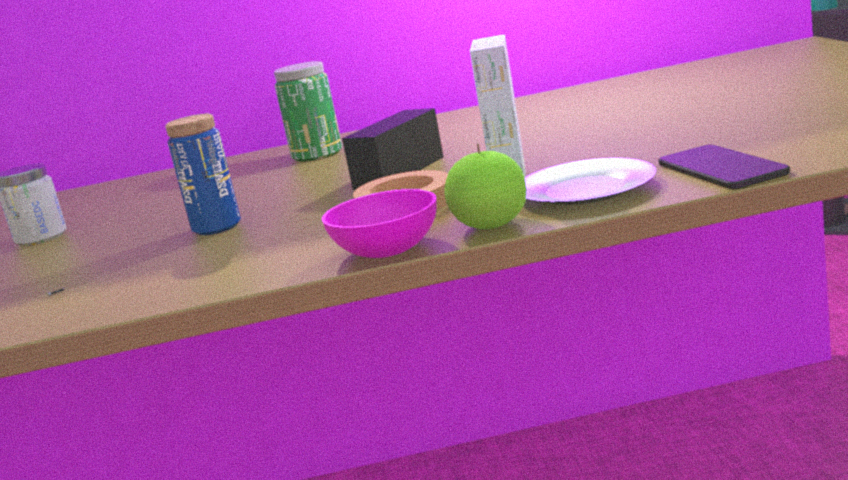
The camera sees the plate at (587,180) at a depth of 109.0 centimeters.
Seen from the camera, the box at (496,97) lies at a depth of 109.0 centimeters.
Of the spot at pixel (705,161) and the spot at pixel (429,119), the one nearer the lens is the spot at pixel (705,161).
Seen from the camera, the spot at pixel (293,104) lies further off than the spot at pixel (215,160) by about 28.5 centimeters.
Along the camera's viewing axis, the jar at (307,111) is 143.9 centimeters out.
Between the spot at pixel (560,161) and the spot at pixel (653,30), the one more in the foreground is the spot at pixel (560,161).
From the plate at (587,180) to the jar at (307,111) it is 51.2 centimeters.
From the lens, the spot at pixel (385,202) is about 104.2 centimeters away.
